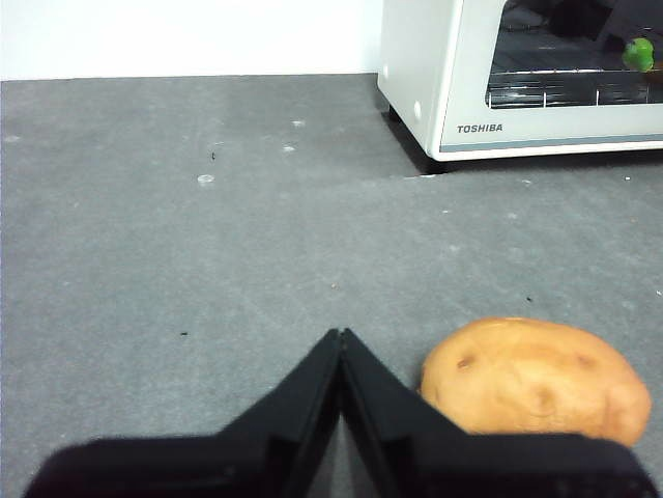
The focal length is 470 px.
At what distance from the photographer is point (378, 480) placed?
0.252 ft

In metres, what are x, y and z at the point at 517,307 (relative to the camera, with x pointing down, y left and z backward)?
(0.038, -0.115, -0.305)

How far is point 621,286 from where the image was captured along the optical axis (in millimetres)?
324

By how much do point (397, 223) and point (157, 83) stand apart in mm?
466

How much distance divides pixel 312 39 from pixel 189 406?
0.61 metres

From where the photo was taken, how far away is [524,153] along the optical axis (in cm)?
42.9

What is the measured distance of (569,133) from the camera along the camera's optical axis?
16.91 inches

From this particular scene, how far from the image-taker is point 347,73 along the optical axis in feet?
2.44

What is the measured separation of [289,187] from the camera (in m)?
0.43

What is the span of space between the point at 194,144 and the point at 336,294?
27.9 centimetres

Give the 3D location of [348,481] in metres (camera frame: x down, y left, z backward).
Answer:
(0.104, -0.004, -0.212)

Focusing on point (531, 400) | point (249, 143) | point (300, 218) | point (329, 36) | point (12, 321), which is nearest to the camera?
point (531, 400)

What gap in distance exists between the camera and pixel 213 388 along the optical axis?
0.822 feet

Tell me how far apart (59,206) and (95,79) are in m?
0.37

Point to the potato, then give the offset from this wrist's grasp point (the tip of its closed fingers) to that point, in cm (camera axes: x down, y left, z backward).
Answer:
[534, 379], offset (2.3, -7.8, -6.9)

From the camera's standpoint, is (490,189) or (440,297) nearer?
(440,297)

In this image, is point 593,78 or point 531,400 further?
point 593,78

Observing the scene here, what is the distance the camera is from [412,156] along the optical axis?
1.595 feet
